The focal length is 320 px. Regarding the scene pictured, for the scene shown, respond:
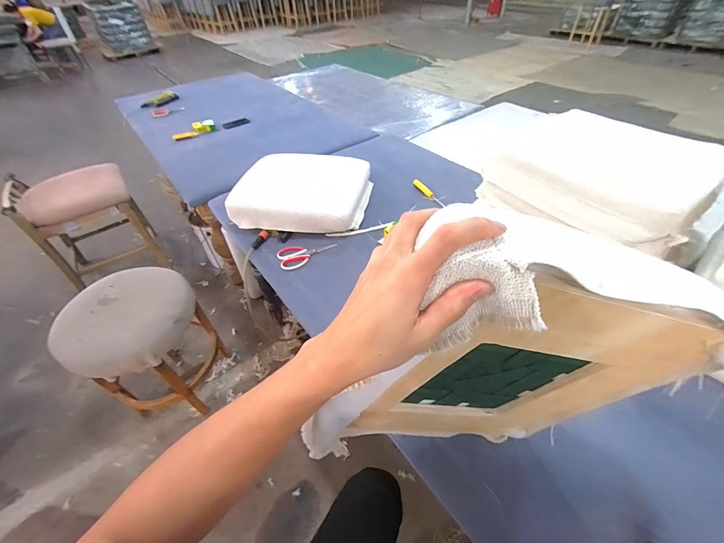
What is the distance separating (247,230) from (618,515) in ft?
4.00

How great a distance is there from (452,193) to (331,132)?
87.9 centimetres

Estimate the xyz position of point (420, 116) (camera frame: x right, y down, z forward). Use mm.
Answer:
(421, -1118, 2320)

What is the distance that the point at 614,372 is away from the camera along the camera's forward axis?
0.43 metres

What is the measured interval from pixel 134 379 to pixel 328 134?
154.3 centimetres

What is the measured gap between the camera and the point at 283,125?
1891 mm

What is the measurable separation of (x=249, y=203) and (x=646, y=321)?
3.618ft

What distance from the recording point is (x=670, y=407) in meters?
0.71

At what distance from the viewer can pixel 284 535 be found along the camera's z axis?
3.789ft

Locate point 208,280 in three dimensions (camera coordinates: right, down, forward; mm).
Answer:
(-1020, 62, 2148)

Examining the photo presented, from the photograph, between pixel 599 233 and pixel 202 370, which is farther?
pixel 202 370

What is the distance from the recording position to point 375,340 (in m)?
0.24

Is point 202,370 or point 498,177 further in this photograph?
point 202,370

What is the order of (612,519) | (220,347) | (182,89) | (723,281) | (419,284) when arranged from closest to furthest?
1. (419,284)
2. (612,519)
3. (723,281)
4. (220,347)
5. (182,89)

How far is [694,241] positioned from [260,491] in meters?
1.66

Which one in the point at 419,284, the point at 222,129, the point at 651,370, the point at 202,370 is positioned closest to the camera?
the point at 419,284

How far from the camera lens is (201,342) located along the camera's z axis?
5.541 feet

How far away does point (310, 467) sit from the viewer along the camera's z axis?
50.75 inches

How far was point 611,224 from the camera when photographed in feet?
2.50

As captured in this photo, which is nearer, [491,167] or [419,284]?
[419,284]

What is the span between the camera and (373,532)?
2.025 feet

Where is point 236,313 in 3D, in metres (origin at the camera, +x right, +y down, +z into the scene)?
(-0.756, 0.253, 1.939)

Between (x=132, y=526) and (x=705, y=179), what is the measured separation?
117.7 cm
